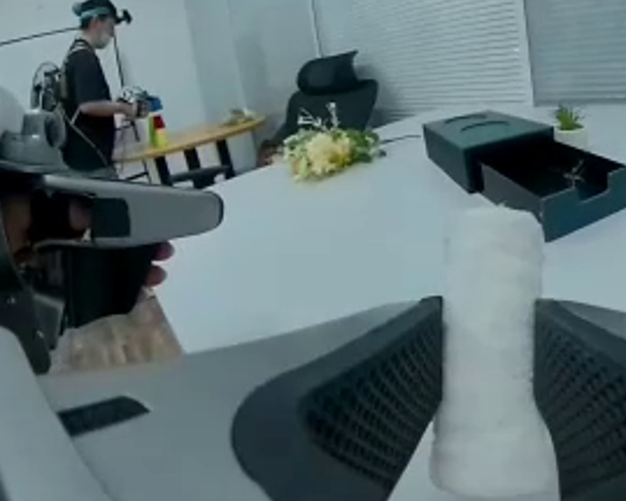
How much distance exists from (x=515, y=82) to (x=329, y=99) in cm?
82.4

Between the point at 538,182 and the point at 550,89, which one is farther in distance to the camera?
the point at 550,89

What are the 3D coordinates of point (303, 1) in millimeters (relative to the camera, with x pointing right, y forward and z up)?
(-151, 1591, 1220)

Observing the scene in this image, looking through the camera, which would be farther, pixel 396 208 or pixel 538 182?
pixel 396 208

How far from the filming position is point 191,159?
7.087ft

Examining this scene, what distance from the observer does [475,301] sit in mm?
105

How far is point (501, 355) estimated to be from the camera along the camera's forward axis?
0.336ft

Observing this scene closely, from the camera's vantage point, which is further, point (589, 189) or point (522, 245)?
point (589, 189)

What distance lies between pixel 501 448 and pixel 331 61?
1.54 m

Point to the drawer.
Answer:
[571,185]

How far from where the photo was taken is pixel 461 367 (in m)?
0.11

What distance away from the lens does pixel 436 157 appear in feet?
1.93

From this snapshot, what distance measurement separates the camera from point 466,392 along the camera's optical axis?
0.361ft

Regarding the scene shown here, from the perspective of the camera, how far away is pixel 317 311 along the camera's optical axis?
0.35 meters

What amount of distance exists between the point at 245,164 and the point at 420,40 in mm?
2172

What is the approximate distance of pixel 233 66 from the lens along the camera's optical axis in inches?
102.81

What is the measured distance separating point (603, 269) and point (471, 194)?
24.2cm

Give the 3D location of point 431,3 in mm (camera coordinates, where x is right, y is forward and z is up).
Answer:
(348, 985, 846)
